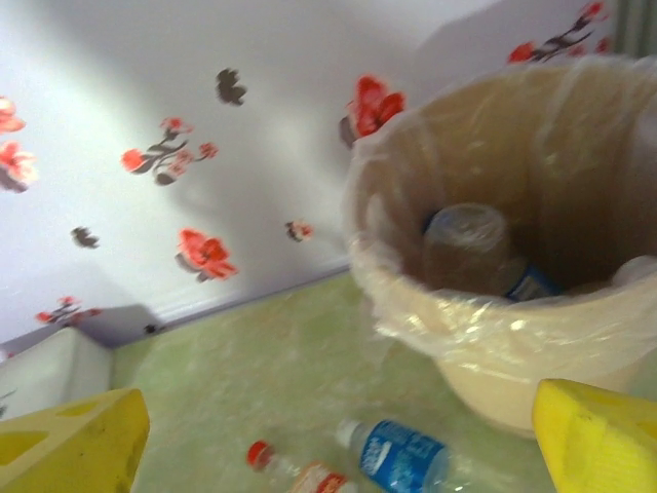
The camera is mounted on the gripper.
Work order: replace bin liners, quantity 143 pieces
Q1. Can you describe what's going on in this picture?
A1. Two plastic bottles, one with a blue label and one with a red cap, lie on a greenish surface near a beige bin lined with clear plastic. Behind them is a pale wall decorated with red flowers and dark leaves. Yellow gripper fingers reach in from the bottom corners.

Q2. Is the spot at pixel 464,418 or the bin at 513,354 the nearer one?
A2. the bin at 513,354

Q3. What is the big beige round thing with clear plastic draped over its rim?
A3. It's a trash bin lined with a clear plastic bag.

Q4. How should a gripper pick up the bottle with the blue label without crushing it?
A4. Grip gently around its middle.

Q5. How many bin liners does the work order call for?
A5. 143 pieces

